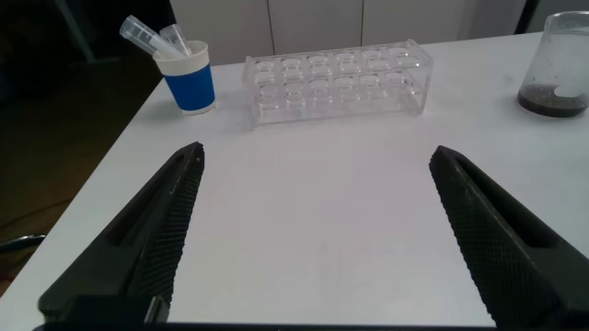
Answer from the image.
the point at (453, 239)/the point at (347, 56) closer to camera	the point at (453, 239)
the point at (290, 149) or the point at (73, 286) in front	the point at (73, 286)
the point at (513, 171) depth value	31.0 centimeters
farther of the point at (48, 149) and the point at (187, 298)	the point at (48, 149)
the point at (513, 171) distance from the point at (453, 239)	12.3 centimeters
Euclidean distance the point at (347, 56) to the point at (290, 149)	15.5 centimeters
